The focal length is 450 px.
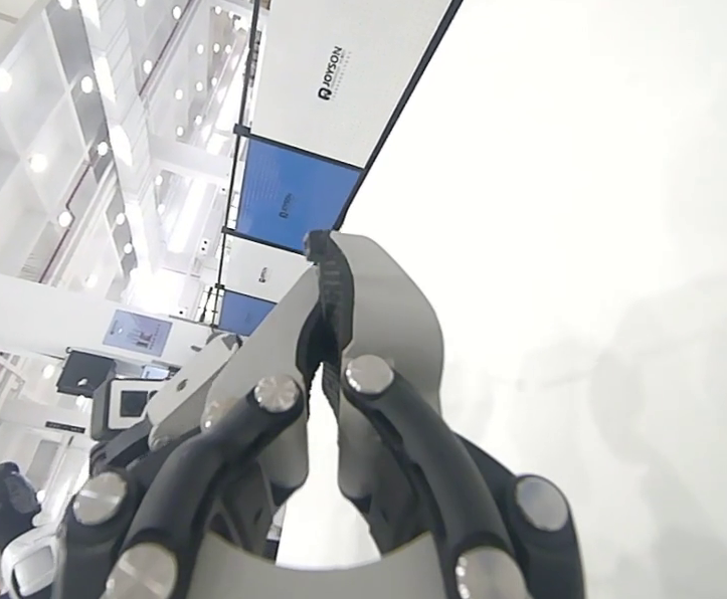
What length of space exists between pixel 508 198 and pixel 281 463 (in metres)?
0.200

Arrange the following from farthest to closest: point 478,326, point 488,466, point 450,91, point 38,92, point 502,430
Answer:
1. point 38,92
2. point 450,91
3. point 478,326
4. point 502,430
5. point 488,466

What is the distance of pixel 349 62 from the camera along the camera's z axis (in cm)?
232.5

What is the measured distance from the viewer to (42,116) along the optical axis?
4274 millimetres

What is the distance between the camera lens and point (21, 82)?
4.031 metres

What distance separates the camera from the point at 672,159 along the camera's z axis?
145 millimetres

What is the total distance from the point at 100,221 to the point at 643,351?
238.75 inches

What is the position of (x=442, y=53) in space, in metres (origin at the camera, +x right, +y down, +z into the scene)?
(0.080, -0.251, 0.435)

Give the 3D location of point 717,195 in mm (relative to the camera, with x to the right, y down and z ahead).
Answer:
(101, -30, 127)

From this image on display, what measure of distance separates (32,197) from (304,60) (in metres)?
3.846

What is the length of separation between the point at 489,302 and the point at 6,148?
5.437 metres

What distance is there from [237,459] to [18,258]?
560.1cm

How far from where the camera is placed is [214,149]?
5757mm

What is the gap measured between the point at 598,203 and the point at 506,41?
0.187 m

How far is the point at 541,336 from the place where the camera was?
0.191 metres

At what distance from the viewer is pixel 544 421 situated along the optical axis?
17.8 cm

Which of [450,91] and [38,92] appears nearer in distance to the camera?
[450,91]

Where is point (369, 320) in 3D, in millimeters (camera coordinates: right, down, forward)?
(1, 4, 104)

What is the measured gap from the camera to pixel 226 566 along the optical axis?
2.57 inches

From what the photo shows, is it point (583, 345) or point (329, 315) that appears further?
point (583, 345)

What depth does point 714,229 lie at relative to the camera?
4.98 inches

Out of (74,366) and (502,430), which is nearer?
(502,430)

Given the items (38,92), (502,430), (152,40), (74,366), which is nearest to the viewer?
(502,430)
